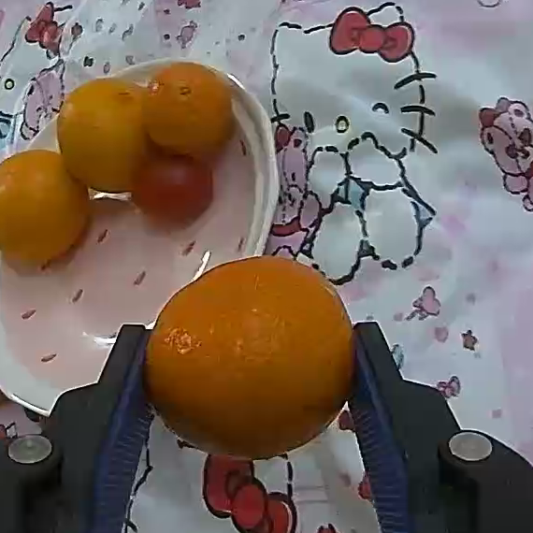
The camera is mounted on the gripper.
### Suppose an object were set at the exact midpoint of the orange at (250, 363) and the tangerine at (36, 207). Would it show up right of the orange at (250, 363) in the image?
no

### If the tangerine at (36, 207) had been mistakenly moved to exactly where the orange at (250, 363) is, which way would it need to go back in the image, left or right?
left

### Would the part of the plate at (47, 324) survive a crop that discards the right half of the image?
yes

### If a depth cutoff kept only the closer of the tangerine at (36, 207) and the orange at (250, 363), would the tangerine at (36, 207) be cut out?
yes

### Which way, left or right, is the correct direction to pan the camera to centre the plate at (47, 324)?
left

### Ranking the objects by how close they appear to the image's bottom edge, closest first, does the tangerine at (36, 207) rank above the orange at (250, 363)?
no

